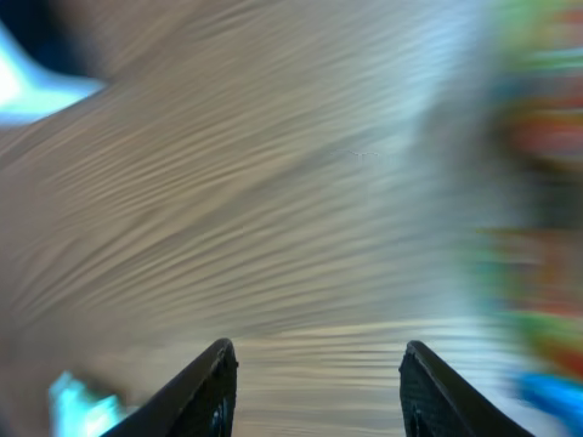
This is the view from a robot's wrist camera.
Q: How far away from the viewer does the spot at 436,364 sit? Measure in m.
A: The camera is 0.077 m from the spot at 436,364.
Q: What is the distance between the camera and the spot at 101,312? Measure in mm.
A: 392 mm.
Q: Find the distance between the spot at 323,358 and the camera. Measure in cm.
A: That's 28.4 cm.
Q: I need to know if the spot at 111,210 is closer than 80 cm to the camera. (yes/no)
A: yes
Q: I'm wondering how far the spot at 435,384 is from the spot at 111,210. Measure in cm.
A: Just about 31.1 cm.
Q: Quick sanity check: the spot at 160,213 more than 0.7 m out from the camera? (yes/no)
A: no
